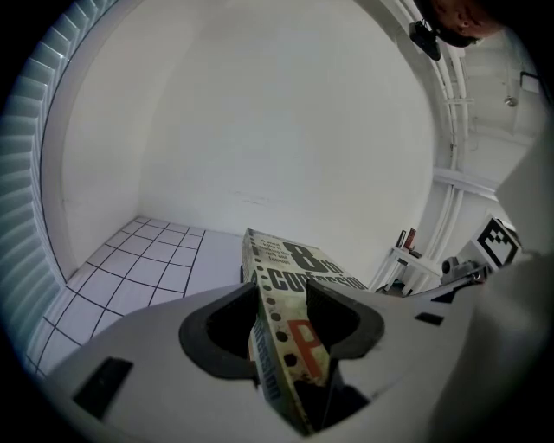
further back: pixel (x=367, y=132) or pixel (x=184, y=153) ... pixel (x=367, y=132)
lens-to-pixel (x=376, y=160) distance ... 56.5 centimetres
pixel (x=230, y=202) distance to camera ... 39.8 centimetres
pixel (x=230, y=282) / pixel (x=184, y=153) distance ... 36.1 centimetres
pixel (x=230, y=282)/pixel (x=193, y=242) closer to camera ... pixel (x=230, y=282)
pixel (x=236, y=206) depth ... 41.0 centimetres
